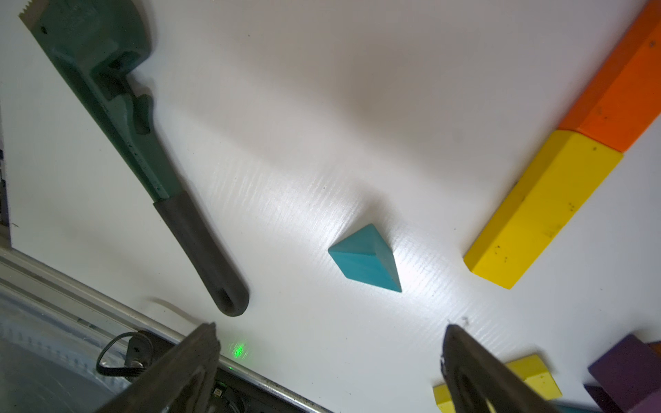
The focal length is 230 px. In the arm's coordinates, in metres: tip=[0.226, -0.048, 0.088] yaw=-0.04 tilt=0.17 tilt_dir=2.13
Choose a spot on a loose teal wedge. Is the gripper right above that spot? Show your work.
Loose teal wedge: at (365, 259)
Where the gripper would land: (339, 249)
Error right in the image ≈ 0.017 m
Error up in the image ≈ 0.005 m, ignoring height (the point only appears below the landing spot because of the viewpoint)
Image right, in the arm's axes = (cos(yaw), sin(yaw)) = (cos(-0.04), sin(-0.04)) = (0.999, -0.040)
Image up, in the arm's axes = (-sin(yaw), cos(yaw)) = (0.040, 0.999)
Move = error right · image right + error up · image up = 0.017 · (0.999, -0.040) + 0.005 · (0.040, 0.999) = (0.017, 0.004) m
New position = tip + move = (0.226, -0.048) + (0.017, 0.004) = (0.243, -0.044) m
Distance to move = √(0.017² + 0.004²) = 0.017 m
Lined up (within 0.02 m)? 0.017 < 0.02, so yes
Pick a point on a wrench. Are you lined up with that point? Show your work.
Wrench: at (143, 143)
Where the gripper would land: (339, 249)
Error right in the image ≈ -0.130 m
Error up in the image ≈ 0.068 m
Image right, in the arm's axes = (cos(yaw), sin(yaw)) = (cos(-0.04), sin(-0.04)) = (0.999, -0.040)
Image up, in the arm's axes = (-sin(yaw), cos(yaw)) = (0.040, 0.999)
Move = error right · image right + error up · image up = -0.130 · (0.999, -0.040) + 0.068 · (0.040, 0.999) = (-0.127, 0.073) m
New position = tip + move = (0.226, -0.048) + (-0.127, 0.073) = (0.099, 0.025) m
Distance to move = √((-0.127)² + 0.073²) = 0.146 m
Lined up (within 0.02 m)? 0.146 ≥ 0.02, so no
